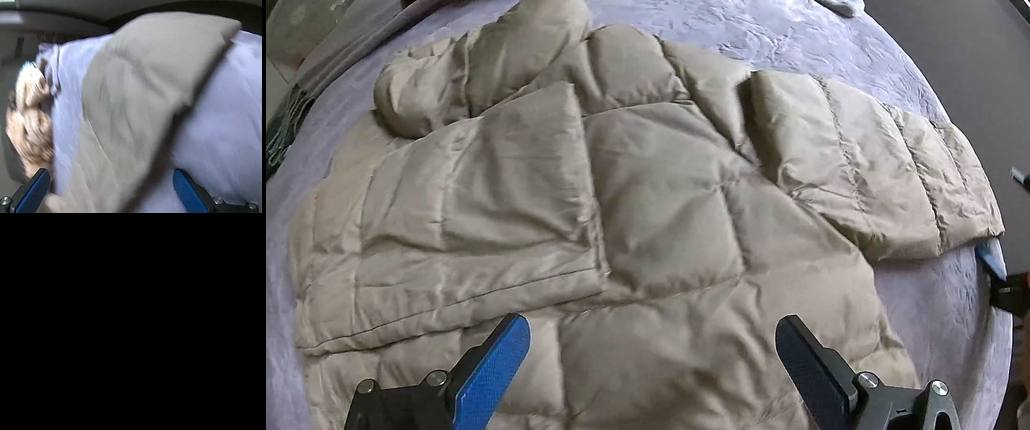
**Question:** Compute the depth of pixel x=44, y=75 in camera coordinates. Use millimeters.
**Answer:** roughly 451 mm

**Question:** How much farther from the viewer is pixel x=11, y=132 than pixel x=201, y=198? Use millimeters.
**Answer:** roughly 455 mm

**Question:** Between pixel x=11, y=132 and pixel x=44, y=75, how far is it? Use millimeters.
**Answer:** roughly 356 mm

